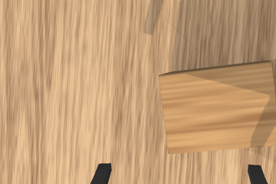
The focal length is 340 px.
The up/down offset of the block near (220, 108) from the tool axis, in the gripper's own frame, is 20 mm up.
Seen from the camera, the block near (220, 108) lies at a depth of 166 mm.
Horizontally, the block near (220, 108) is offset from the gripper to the right.
